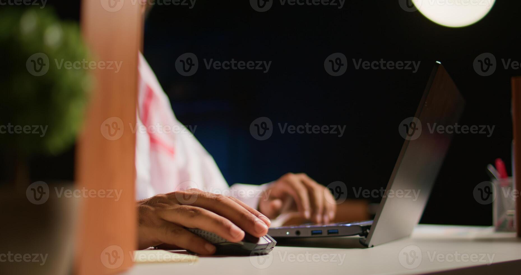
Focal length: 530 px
the laptop located at 403,172 or the pen holder located at 505,204 nearer to camera
The laptop is closest.
How long does the pen holder located at 505,204 measure from end to end?
Estimated 10.0 cm.
Okay, and how long is the computer mouse located at 238,247?
I make the computer mouse located at 238,247 about 10.3 cm.
